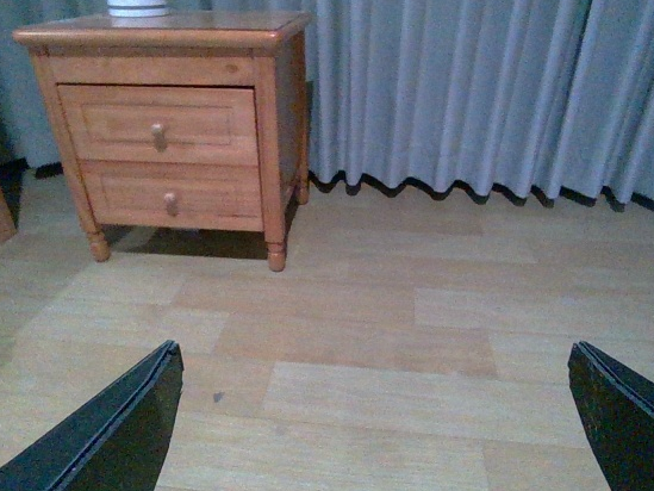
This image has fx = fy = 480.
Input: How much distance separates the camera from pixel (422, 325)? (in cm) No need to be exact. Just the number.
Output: 93
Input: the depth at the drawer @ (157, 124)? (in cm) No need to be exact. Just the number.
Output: 87
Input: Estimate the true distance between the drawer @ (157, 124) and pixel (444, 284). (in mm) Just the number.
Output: 672
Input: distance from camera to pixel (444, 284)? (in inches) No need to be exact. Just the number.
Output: 41
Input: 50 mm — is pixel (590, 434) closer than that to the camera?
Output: no
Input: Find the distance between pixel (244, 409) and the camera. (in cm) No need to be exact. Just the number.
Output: 75
